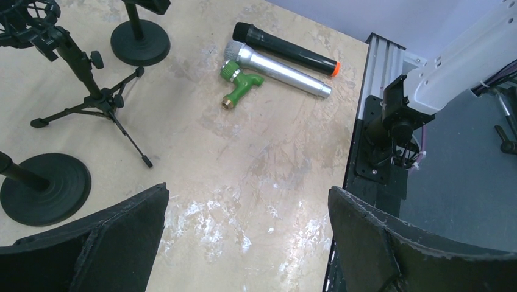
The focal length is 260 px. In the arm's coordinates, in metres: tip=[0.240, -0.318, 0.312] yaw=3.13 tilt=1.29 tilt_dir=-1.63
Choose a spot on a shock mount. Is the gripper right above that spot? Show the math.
Shock mount: at (44, 41)
Where the gripper would land: (225, 244)
Gap right in the picture ≈ -0.209 m
Gap up in the picture ≈ 0.176 m
Picture right, in the arm's axes = (cos(yaw), sin(yaw)) = (cos(3.13), sin(3.13)) = (-1.000, 0.012)
Picture up, in the arm's axes = (-sin(yaw), cos(yaw)) = (-0.012, -1.000)
Move = gap right * picture right + gap up * picture up = -0.209 * (-1.000, 0.012) + 0.176 * (-0.012, -1.000) = (0.207, -0.179) m
Target = tip + move = (0.240, -0.318) + (0.207, -0.179) = (0.447, -0.497) m
Distance to move = sqrt(0.207^2 + (-0.179)^2) = 0.274 m
Lined up (within 0.02 m)? 0.274 >= 0.02, so no
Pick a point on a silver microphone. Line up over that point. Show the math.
Silver microphone: at (277, 70)
Where the gripper would land: (225, 244)
Gap right in the picture ≈ 0.083 m
Gap up in the picture ≈ 0.333 m
Picture right, in the arm's axes = (cos(yaw), sin(yaw)) = (cos(3.13), sin(3.13)) = (-1.000, 0.012)
Picture up, in the arm's axes = (-sin(yaw), cos(yaw)) = (-0.012, -1.000)
Move = gap right * picture right + gap up * picture up = 0.083 * (-1.000, 0.012) + 0.333 * (-0.012, -1.000) = (-0.087, -0.332) m
Target = tip + move = (0.240, -0.318) + (-0.087, -0.332) = (0.153, -0.650) m
Distance to move = sqrt((-0.087)^2 + (-0.332)^2) = 0.343 m
Lined up to begin with (within 0.02 m)? 0.343 >= 0.02, so no
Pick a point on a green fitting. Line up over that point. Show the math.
Green fitting: at (239, 82)
Where the gripper would land: (225, 244)
Gap right in the picture ≈ 0.007 m
Gap up in the picture ≈ 0.297 m
Picture right, in the arm's axes = (cos(yaw), sin(yaw)) = (cos(3.13), sin(3.13)) = (-1.000, 0.012)
Picture up, in the arm's axes = (-sin(yaw), cos(yaw)) = (-0.012, -1.000)
Move = gap right * picture right + gap up * picture up = 0.007 * (-1.000, 0.012) + 0.297 * (-0.012, -1.000) = (-0.011, -0.297) m
Target = tip + move = (0.240, -0.318) + (-0.011, -0.297) = (0.229, -0.615) m
Distance to move = sqrt((-0.011)^2 + (-0.297)^2) = 0.297 m
Lined up to begin with (within 0.02 m)? 0.297 >= 0.02, so no
